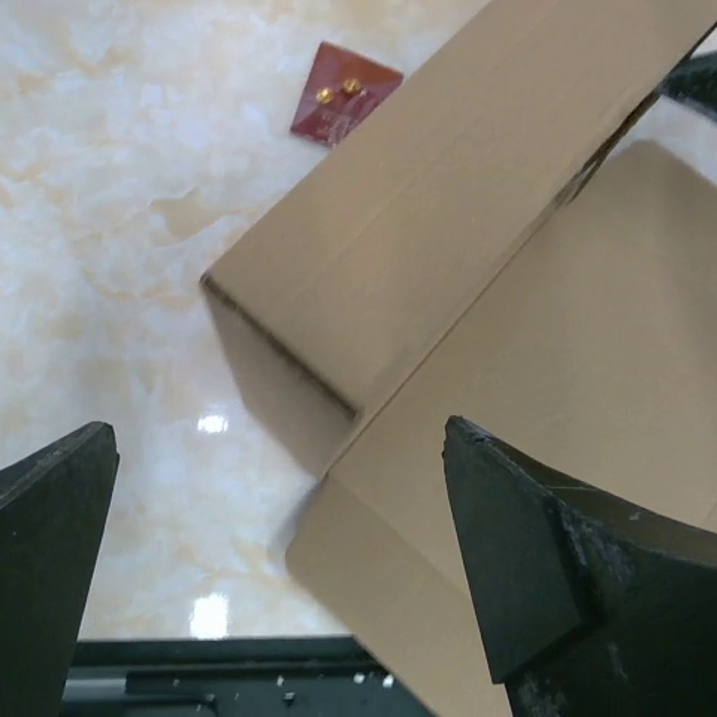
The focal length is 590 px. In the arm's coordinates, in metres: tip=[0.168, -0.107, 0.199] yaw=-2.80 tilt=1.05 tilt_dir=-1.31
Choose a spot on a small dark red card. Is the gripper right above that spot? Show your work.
Small dark red card: at (347, 85)
Going straight down, the gripper lands at: (233, 449)
Offset right in the image ≈ 0.069 m
Offset up in the image ≈ 0.230 m
Image right, in the arm's axes = (cos(yaw), sin(yaw)) = (cos(-2.80), sin(-2.80)) = (-0.942, -0.335)
Image up, in the arm's axes = (-sin(yaw), cos(yaw)) = (0.335, -0.942)
Move = offset right × image right + offset up × image up = 0.069 × (-0.942, -0.335) + 0.230 × (0.335, -0.942) = (0.012, -0.240) m
New position = tip + move = (0.168, -0.107) + (0.012, -0.240) = (0.180, -0.347) m
Length of the move = √(0.012² + (-0.240)²) = 0.240 m
Lined up (within 0.02 m)? 0.240 ≥ 0.02, so no
